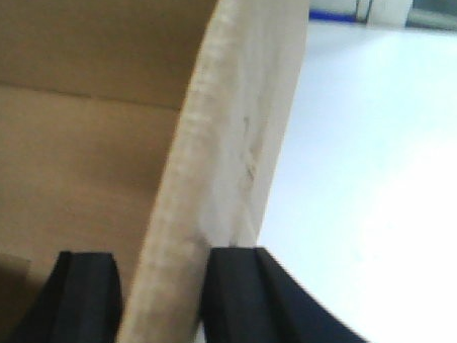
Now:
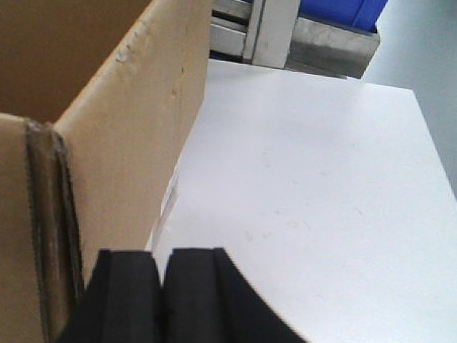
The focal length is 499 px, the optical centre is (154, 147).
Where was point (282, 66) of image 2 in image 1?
[403, 24]
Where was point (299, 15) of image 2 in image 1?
out of view
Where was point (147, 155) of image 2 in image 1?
hidden
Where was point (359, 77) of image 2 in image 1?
out of view
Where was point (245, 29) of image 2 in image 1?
out of view
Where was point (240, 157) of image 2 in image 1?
[351, 157]
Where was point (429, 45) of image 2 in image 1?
out of view
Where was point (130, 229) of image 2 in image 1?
out of view
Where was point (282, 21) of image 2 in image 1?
out of view
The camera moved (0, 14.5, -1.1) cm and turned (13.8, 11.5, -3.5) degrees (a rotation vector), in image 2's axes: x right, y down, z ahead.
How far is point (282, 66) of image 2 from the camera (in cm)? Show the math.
Match in image 1: (403, 24)
Lens distortion: small
Without the rotation = (403, 24) rotated by (-13.8, -11.5, 3.5) degrees = (286, 162)
Parallax in y = 162 − 66 = 96 px
Pixels from centre = 162 − 147 = 15 px
Depth = (focal length × move down − pixels from centre × move ahead) ÷ parallax = (499 × 14.5 − 15 × (-1.1)) ÷ 96 = (7235.5 − (-16.5)) ÷ 96 = 7252 ÷ 96 = 75.5 cm
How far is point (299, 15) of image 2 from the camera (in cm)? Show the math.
Match in image 1: out of view, so can't triangulate
Estimated depth ≈ 75.0 cm
